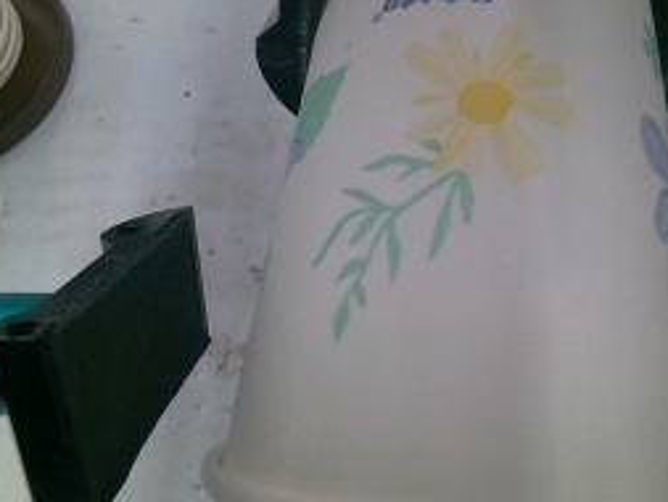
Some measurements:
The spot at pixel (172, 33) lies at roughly 254 millimeters from the camera.
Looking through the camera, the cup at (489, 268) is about 52 millimeters away.
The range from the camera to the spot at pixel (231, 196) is 227 millimeters.
